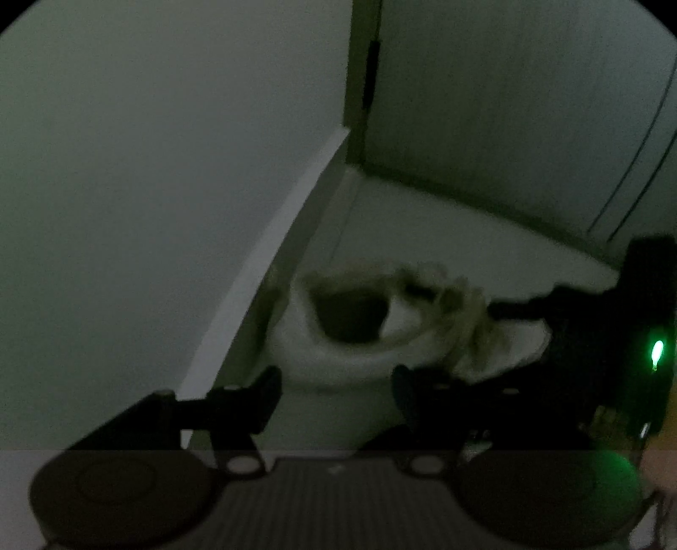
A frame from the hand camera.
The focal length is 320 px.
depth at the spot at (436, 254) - 37.8 cm
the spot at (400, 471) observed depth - 5.7 cm
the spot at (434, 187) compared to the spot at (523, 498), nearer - the spot at (523, 498)
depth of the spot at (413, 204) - 42.9 cm
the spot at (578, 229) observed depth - 40.1 cm
